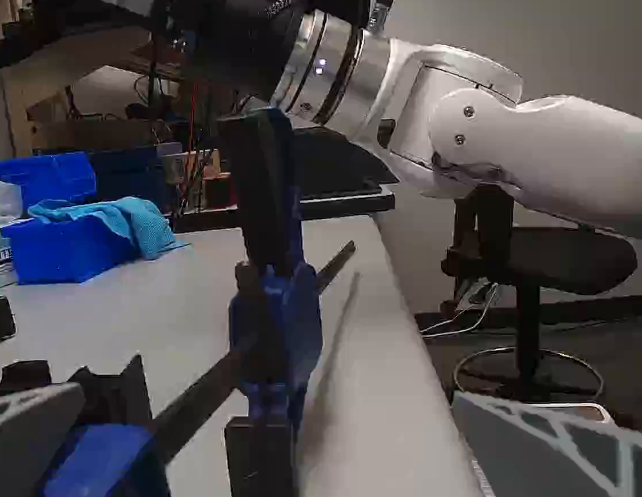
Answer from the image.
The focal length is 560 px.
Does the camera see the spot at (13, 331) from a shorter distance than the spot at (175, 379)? no
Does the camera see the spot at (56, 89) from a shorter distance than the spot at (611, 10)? yes
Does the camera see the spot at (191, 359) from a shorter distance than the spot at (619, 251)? yes
